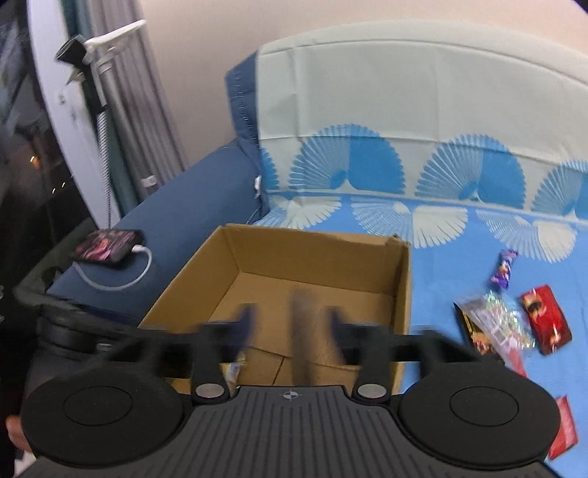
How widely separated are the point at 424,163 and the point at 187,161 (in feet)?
2.940

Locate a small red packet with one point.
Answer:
(562, 434)

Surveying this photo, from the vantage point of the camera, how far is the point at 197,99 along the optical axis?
33.31 inches

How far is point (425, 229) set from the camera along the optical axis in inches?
20.46

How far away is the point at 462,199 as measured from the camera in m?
0.526

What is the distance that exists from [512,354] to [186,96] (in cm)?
115.1

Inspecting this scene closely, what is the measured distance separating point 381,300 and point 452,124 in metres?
0.398

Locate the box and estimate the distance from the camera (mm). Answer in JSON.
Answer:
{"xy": [312, 235], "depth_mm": 375}

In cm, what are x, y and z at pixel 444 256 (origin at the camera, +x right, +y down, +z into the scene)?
(28.3, 1.8, 45.3)

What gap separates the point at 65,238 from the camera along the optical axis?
1.011 metres

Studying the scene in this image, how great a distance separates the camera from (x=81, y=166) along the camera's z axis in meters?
0.821

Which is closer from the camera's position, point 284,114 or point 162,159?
point 284,114

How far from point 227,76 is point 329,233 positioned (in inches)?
20.06

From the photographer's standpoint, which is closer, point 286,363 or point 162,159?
point 286,363

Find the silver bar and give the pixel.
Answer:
(303, 331)

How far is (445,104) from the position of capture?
44.6cm

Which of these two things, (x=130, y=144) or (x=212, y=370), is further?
(x=130, y=144)

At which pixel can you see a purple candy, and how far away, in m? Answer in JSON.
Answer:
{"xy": [504, 272], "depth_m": 0.357}

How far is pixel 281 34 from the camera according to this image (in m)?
0.609

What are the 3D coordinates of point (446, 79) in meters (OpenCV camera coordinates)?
(0.316, -0.341, 0.418)

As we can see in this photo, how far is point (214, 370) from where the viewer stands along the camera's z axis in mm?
66
